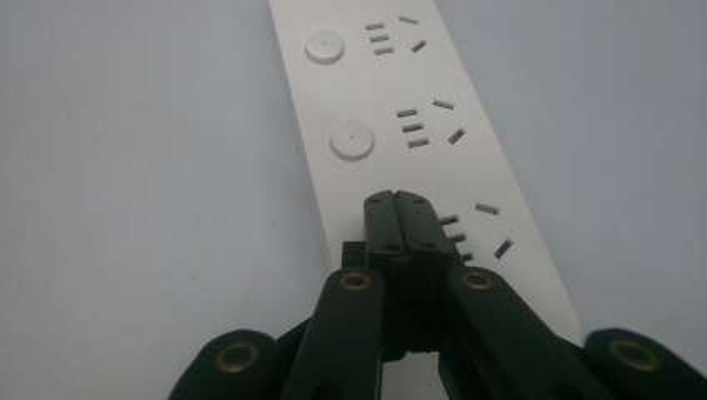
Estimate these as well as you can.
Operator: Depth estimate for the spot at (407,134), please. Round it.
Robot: 5 inches.
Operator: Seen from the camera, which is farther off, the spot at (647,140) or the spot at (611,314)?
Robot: The spot at (647,140).
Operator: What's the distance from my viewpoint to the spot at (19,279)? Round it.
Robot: 5 inches.
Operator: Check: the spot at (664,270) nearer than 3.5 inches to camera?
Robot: No.
